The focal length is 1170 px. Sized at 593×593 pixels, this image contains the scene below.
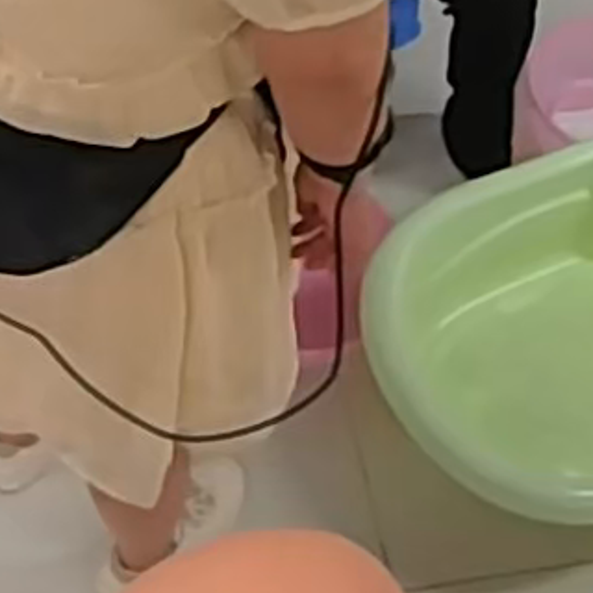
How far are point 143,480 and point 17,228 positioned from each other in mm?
355

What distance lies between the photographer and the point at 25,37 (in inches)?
26.78

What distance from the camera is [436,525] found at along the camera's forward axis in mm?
1554

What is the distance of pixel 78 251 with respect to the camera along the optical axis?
0.808 metres

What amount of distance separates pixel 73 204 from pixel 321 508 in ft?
2.852

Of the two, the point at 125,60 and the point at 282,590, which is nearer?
the point at 282,590

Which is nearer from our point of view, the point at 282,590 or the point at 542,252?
the point at 282,590

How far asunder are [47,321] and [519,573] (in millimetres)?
907

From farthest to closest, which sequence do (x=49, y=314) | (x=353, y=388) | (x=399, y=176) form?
(x=399, y=176), (x=353, y=388), (x=49, y=314)

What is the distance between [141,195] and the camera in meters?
0.805

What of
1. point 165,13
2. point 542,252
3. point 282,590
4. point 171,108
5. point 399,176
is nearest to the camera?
point 282,590

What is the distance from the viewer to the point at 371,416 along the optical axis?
153.6cm

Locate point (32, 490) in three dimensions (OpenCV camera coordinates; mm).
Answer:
(-333, 245, 1469)

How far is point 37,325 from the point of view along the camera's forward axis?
907mm

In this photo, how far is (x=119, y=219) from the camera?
80.7 cm

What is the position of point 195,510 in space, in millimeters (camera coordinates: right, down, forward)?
(-128, 269, 1478)

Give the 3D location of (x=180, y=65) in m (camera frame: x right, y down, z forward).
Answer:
(-0.073, -0.145, 0.733)

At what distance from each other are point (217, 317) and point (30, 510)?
0.644 meters

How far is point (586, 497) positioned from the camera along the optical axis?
1576mm

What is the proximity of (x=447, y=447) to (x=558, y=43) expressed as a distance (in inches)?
30.05

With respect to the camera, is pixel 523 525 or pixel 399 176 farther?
pixel 399 176

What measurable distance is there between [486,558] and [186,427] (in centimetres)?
71.0

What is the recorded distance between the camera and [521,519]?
155.4cm
